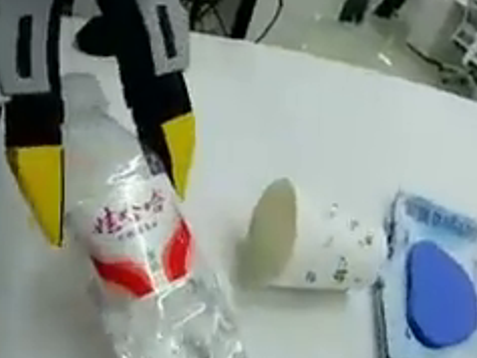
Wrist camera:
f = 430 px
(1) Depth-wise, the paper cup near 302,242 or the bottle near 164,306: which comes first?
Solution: bottle
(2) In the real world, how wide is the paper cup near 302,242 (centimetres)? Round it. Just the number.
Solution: 6
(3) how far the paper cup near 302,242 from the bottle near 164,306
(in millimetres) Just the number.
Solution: 120
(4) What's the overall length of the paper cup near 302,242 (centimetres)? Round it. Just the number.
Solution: 10
